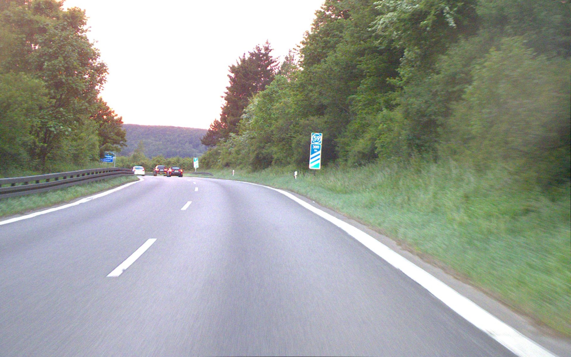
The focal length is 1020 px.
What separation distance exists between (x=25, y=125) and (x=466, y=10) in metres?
18.8

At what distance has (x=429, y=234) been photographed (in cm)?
1763

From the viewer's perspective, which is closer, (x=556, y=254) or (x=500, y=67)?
(x=556, y=254)

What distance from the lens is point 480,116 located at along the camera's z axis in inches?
1265

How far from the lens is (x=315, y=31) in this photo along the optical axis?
75.5m

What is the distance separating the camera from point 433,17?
124 ft

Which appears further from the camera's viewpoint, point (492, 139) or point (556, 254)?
point (492, 139)

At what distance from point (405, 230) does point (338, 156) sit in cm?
5308

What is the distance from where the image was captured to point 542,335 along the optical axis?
9064 millimetres

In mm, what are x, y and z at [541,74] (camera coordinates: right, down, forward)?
(7363, -2855, 29097)

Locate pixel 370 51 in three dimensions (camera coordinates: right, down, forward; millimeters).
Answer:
(5208, -7349, 61341)

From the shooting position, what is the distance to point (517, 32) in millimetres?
34981

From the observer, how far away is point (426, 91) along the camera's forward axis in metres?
37.5

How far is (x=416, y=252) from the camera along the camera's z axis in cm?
1672

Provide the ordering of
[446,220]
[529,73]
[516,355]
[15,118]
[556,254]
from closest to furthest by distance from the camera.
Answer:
[516,355], [556,254], [446,220], [529,73], [15,118]

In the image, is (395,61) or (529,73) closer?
(529,73)

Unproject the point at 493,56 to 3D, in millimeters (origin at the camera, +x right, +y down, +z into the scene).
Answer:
(7419, -4145, 35937)

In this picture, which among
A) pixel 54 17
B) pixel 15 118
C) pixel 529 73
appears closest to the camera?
pixel 529 73

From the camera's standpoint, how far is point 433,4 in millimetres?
37476

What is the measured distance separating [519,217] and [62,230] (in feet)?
31.0

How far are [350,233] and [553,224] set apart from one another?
16.3 ft

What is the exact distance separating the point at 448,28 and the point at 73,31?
77.3 feet

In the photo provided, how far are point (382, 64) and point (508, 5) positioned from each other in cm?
2110
